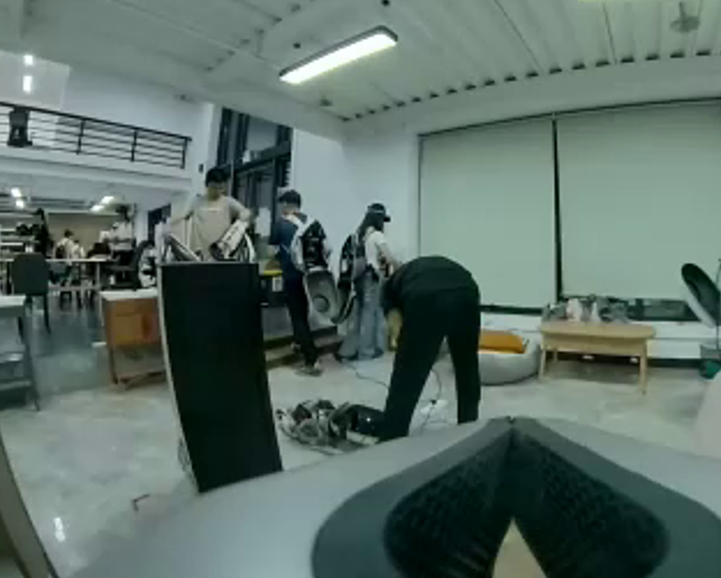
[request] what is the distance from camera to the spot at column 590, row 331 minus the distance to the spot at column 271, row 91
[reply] -1.67 meters
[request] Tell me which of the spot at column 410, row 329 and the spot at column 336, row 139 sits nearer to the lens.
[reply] the spot at column 410, row 329
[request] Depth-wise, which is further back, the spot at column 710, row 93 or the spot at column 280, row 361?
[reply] the spot at column 280, row 361
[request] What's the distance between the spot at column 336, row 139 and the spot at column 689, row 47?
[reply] 4.61 meters
